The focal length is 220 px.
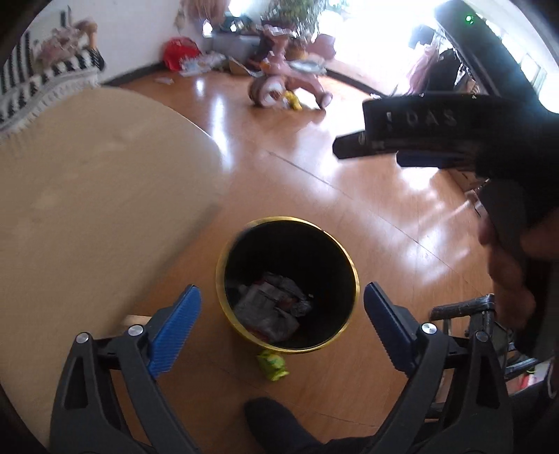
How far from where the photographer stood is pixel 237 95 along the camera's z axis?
1276mm

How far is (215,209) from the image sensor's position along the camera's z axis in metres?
0.166

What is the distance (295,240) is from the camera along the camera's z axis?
0.450 metres

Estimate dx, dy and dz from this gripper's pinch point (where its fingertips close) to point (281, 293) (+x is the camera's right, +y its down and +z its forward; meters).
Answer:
(0.004, 0.134, 0.399)

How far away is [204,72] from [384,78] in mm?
2242

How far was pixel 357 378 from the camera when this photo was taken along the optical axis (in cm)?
48.7

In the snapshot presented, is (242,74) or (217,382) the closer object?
(217,382)

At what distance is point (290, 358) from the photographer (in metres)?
0.492

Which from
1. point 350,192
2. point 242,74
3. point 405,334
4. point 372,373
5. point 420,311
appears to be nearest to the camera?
point 405,334

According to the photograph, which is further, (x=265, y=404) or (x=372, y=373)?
(x=372, y=373)

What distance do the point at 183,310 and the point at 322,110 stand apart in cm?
170.4

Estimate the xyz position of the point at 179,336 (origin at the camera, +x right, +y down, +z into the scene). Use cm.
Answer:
(-4.5, 4.9, 8.0)

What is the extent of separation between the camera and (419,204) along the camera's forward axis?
42.65 inches

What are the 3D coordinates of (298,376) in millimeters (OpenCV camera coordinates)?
(49, 394, 466)

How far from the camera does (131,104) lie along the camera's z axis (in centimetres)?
22.0

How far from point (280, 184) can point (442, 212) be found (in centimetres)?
111.7

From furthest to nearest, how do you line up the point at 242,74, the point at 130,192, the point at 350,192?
the point at 242,74
the point at 350,192
the point at 130,192

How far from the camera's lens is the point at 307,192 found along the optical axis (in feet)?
2.831

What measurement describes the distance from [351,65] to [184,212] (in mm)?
3180

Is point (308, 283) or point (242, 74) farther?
point (242, 74)

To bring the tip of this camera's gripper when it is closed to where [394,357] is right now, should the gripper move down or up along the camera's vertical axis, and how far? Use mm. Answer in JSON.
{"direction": "down", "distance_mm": 19}

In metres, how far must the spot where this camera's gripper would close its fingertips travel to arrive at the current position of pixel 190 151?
0.148

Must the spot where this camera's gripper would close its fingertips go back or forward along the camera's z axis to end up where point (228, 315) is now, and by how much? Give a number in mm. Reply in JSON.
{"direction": "forward", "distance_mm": 156}

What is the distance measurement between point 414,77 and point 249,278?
2297mm

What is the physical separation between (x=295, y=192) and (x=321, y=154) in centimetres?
36.0

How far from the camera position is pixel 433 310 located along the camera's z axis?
63.9cm

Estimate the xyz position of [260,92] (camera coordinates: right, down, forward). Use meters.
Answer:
(-0.119, -0.794, 1.090)
